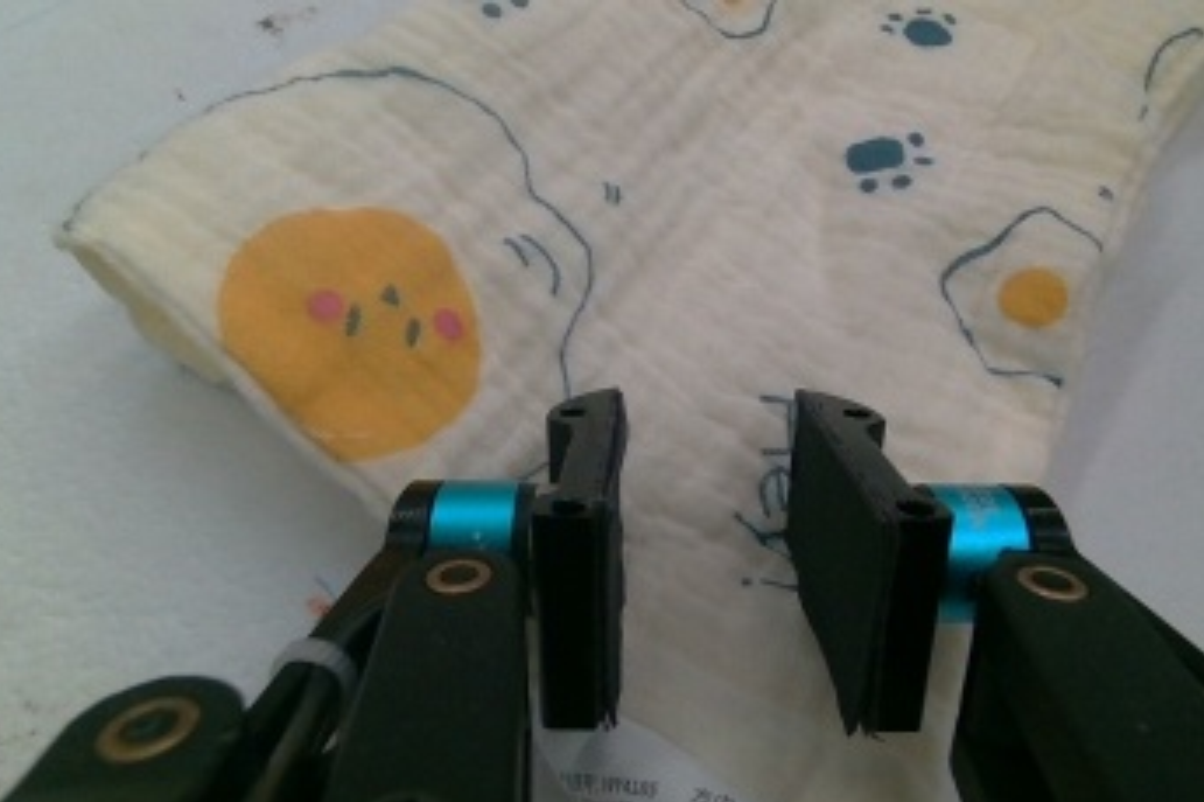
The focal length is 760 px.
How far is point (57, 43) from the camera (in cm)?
16.2
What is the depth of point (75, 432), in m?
0.118
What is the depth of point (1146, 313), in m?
0.139
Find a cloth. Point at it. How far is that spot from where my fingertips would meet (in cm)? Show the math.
Where the fingertips would meet: pixel (698, 471), depth ≈ 11.4 cm
Cloth: pixel (701, 201), depth ≈ 13.9 cm
Ahead = object depth - fingertip depth = 13.9 - 11.4 = 2.5 cm
Right of the fingertips ≈ 0.3 cm
Down from the fingertips ≈ -4.8 cm
Total distance = √(ahead² + right² + down²) = √(2.5² + 0.3² + (-4.8)²) = 5.4 cm
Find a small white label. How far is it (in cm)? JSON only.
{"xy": [642, 793], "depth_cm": 9.6}
